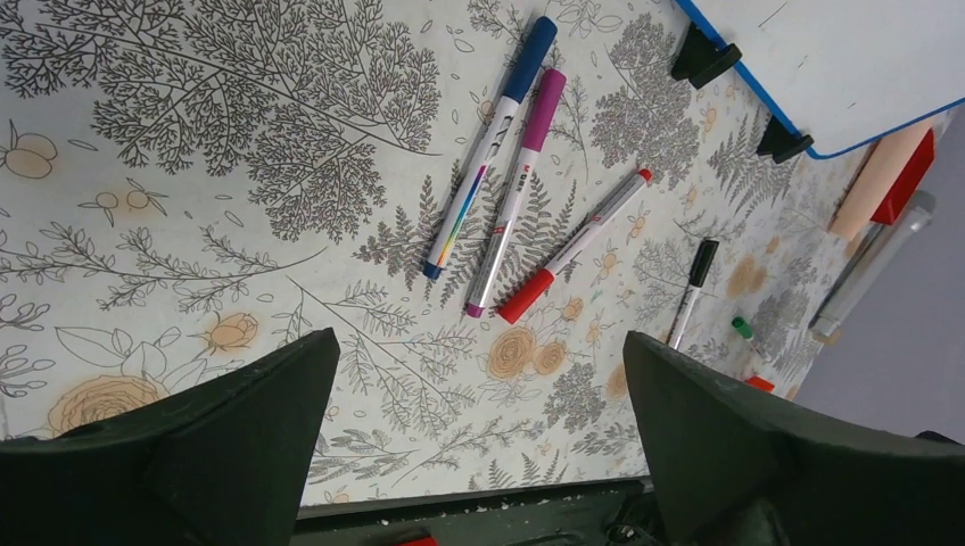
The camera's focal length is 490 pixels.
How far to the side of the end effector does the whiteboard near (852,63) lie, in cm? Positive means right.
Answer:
+25.0
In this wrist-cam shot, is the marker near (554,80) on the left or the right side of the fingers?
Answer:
right
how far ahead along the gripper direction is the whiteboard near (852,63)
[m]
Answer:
0.240
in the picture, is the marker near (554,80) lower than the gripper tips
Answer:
no
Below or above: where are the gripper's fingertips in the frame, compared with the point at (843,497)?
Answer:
above
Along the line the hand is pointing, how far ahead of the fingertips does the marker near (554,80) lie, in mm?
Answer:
161
